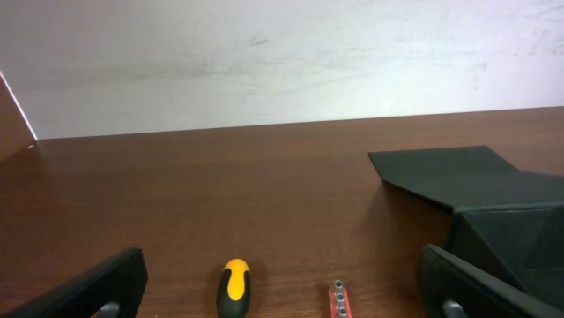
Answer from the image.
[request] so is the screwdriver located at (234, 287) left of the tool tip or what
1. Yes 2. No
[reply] 1.
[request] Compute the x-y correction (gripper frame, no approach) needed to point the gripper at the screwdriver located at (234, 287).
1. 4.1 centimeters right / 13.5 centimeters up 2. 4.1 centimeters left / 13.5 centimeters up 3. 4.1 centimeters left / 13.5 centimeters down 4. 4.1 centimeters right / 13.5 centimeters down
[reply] 3.
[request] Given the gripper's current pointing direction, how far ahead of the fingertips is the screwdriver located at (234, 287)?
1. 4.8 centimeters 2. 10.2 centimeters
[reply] 2.
